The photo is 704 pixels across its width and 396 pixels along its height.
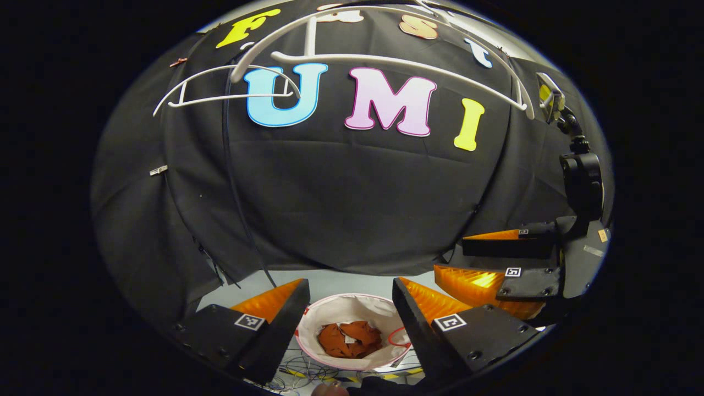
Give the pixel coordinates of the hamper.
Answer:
(313, 334)

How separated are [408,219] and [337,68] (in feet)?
2.662

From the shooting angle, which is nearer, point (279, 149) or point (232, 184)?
point (232, 184)

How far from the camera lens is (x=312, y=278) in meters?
0.984

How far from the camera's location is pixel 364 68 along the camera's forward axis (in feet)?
1.465

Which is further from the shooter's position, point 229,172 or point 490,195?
point 490,195

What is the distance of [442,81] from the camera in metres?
0.472

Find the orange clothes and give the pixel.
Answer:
(352,340)

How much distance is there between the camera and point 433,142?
2.039 feet

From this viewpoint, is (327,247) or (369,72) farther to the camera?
(327,247)

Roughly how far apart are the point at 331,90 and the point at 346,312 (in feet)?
3.037

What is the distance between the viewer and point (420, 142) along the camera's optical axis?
2.040 feet

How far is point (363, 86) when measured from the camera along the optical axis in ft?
1.598

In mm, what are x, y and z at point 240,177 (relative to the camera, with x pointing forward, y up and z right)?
(655, 117, -488)

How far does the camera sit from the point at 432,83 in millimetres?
477

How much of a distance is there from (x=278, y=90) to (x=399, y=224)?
0.861 m

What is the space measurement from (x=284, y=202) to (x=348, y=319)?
2.101 feet

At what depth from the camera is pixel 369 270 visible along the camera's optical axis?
40.44 inches

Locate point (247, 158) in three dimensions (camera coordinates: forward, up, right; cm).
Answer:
(60.9, 20.1, -42.6)
